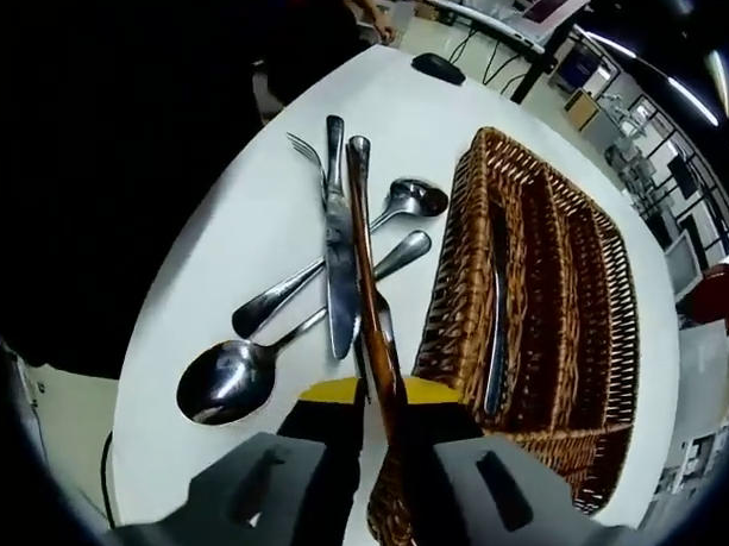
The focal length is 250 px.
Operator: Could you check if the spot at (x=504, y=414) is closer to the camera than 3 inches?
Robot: nope
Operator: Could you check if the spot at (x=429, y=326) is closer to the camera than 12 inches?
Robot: yep
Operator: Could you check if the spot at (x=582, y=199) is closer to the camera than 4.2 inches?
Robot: nope
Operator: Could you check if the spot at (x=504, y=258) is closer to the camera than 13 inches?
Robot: yep
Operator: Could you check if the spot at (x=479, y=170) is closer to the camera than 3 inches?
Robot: nope
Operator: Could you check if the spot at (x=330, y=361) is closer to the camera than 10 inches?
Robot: yep
